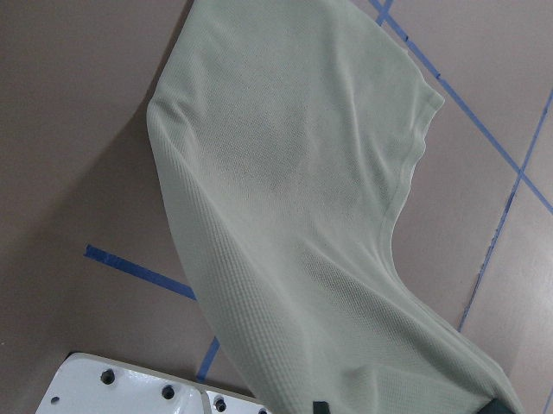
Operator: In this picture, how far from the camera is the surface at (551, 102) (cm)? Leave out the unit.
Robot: 71.6
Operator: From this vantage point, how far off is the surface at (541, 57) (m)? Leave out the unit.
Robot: 0.684
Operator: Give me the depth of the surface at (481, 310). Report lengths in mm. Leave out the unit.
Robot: 663
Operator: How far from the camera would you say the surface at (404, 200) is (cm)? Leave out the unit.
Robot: 52.2
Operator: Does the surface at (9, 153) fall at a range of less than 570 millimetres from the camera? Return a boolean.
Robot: True
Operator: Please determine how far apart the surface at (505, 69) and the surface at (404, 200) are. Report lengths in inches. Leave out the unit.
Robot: 12.0
